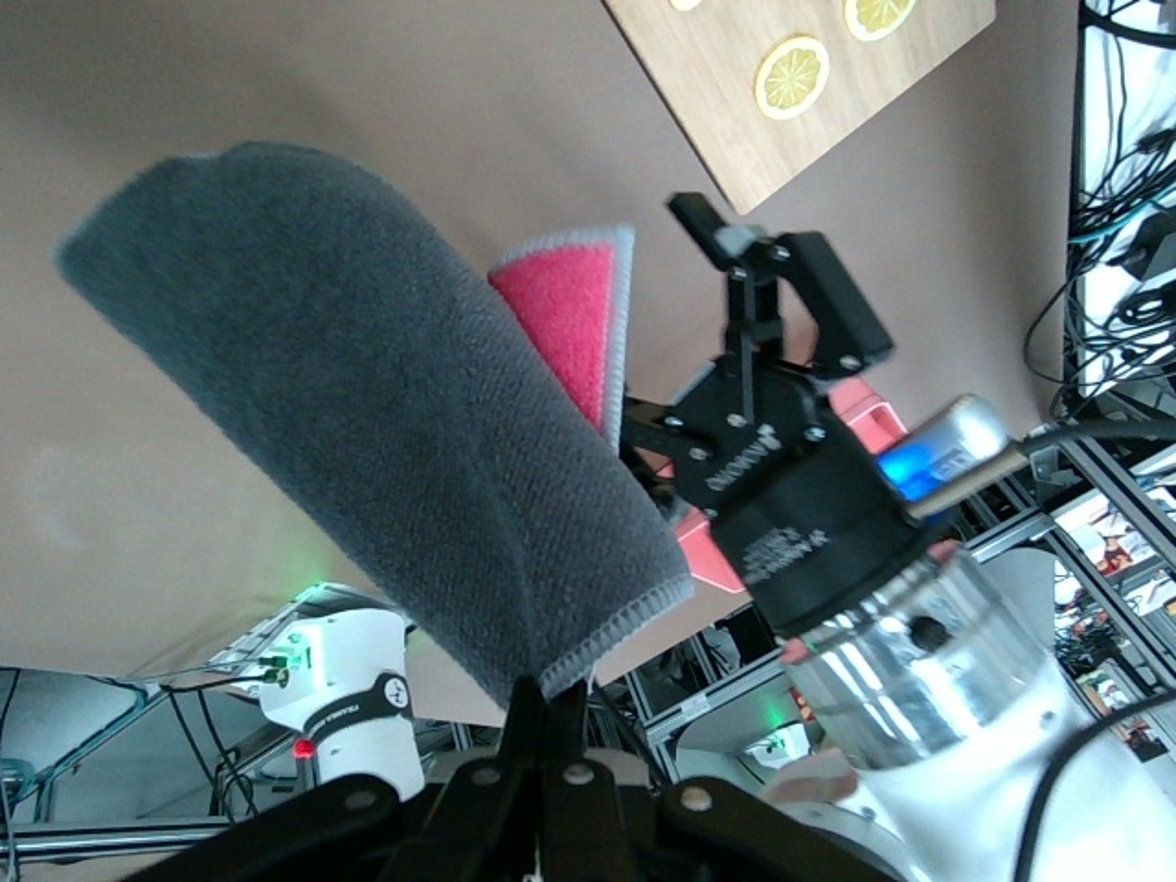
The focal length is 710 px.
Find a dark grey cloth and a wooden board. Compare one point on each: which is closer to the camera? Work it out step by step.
Dark grey cloth: pixel (276, 276), depth ≈ 19.3 cm
Wooden board: pixel (701, 56), depth ≈ 50.8 cm
Comparison: 19.3 < 50.8
Answer: dark grey cloth
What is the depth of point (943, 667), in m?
0.291
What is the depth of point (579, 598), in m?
0.163
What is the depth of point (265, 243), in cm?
19.4
